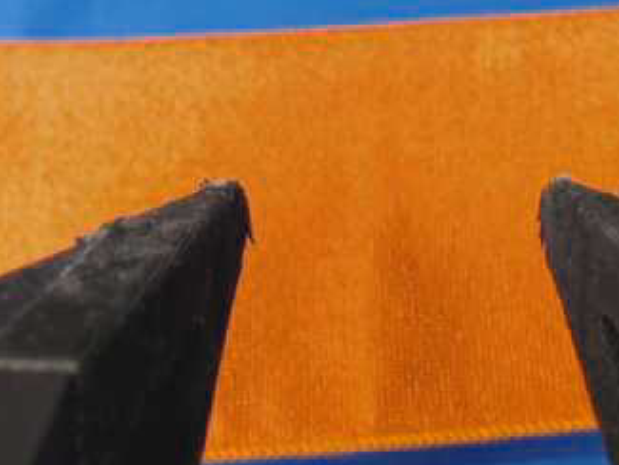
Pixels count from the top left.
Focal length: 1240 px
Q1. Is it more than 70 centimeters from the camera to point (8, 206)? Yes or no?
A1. No

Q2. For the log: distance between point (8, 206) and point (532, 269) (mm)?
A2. distance from point (8, 206) to point (532, 269) is roughly 163 millimeters

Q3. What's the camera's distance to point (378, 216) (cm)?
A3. The camera is separated from point (378, 216) by 37.7 centimeters.

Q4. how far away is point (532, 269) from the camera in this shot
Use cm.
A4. The range from the camera to point (532, 269) is 36.4 centimeters.

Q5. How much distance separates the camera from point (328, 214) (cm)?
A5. The z-distance from the camera to point (328, 214) is 37.9 centimeters.

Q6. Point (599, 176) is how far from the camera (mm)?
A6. The distance between the lens and point (599, 176) is 380 millimeters.

